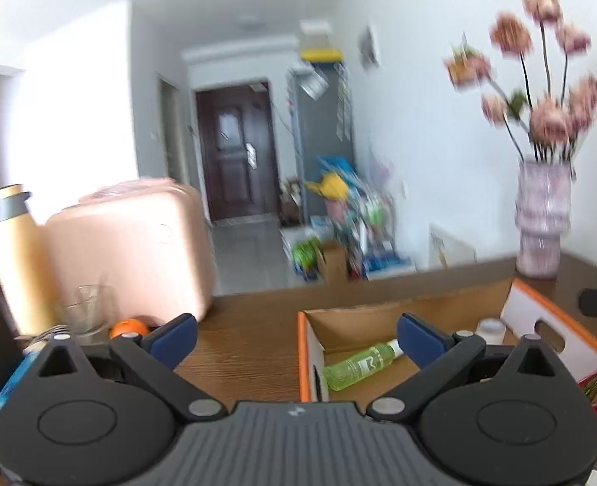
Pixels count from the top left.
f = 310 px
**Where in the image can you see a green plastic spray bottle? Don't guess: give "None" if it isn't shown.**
(358, 364)

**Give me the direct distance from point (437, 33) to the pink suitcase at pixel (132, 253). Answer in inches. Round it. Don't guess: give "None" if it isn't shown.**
57 inches

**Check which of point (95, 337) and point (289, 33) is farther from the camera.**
point (289, 33)

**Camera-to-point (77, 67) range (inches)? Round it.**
80 inches

